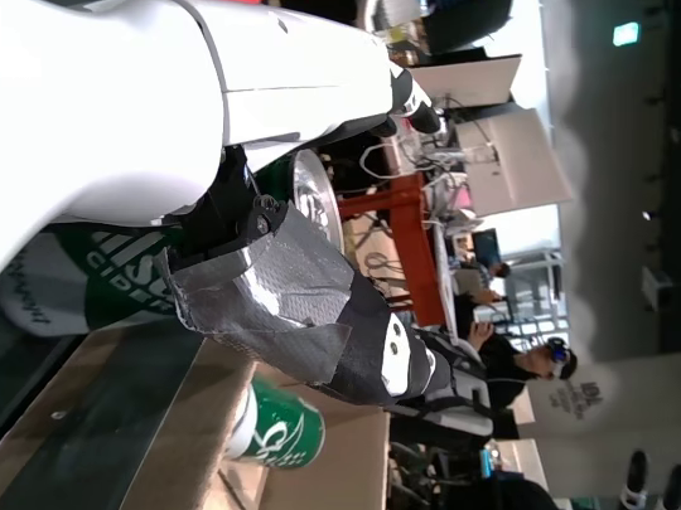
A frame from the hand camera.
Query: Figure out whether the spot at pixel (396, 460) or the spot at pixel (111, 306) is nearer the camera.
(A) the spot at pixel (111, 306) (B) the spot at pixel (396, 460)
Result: A
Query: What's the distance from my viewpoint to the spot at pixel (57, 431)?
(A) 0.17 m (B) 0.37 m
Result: A
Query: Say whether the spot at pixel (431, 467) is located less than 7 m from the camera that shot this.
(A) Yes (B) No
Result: A
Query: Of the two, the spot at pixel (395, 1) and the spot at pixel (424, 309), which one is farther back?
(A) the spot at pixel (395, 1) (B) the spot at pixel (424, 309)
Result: A
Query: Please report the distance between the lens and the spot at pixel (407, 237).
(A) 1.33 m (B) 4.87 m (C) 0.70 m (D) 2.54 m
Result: A
